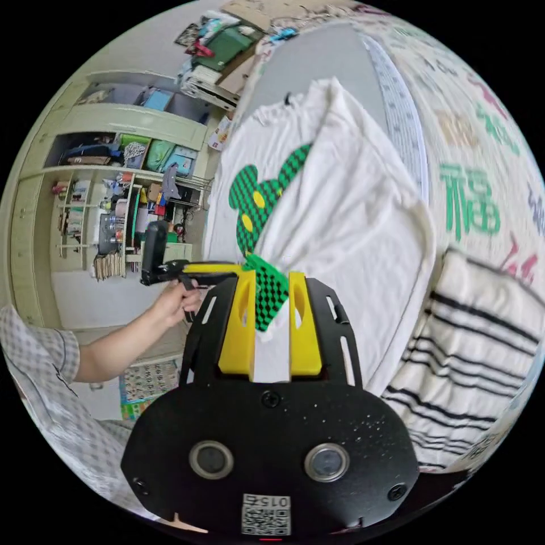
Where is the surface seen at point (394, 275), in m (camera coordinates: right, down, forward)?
(0.177, -0.006, 0.185)

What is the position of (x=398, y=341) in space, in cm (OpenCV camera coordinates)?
(19.1, 9.3, 17.9)

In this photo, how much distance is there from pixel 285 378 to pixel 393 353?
241mm

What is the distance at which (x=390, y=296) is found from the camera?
18.9 cm

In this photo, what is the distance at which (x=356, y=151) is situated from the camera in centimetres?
20.2

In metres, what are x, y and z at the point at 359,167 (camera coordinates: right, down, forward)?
(0.151, -0.188, 0.204)

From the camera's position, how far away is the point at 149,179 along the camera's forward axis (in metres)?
1.753

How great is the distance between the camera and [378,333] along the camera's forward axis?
7.84 inches

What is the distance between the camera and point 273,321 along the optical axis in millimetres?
338

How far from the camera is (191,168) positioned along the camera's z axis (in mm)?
2235

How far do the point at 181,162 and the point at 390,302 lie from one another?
3.256 meters

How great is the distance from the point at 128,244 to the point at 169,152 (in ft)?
5.378

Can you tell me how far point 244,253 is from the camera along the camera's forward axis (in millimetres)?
430

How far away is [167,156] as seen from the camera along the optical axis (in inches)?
71.07

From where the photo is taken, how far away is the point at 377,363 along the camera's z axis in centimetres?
19.7

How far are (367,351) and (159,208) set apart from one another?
3.265 m

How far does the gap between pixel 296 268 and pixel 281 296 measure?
0.060 meters
